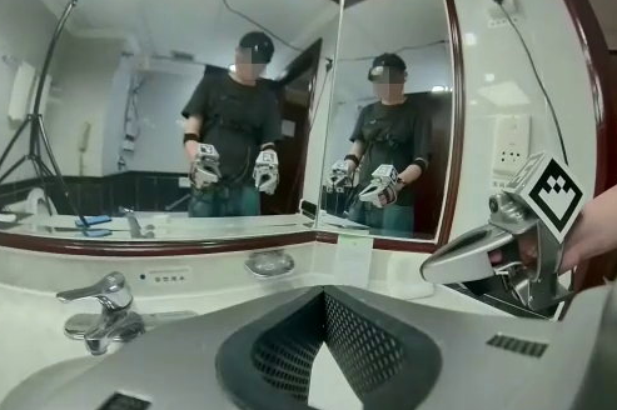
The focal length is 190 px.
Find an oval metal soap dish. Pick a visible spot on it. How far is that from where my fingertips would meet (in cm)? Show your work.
Where the fingertips would meet: pixel (333, 278), depth ≈ 11.0 cm
Oval metal soap dish: pixel (275, 264), depth ≈ 40.1 cm
Forward = object depth - fingertip depth = 40.1 - 11.0 = 29.1 cm
Right of the fingertips ≈ -10.8 cm
Down from the fingertips ≈ 10.9 cm
Distance = sqrt(forward^2 + right^2 + down^2) = sqrt(29.1^2 + (-10.8)^2 + 10.9^2) = 32.9 cm
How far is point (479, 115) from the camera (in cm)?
40.0
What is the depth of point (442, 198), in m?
0.481
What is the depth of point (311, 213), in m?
1.080
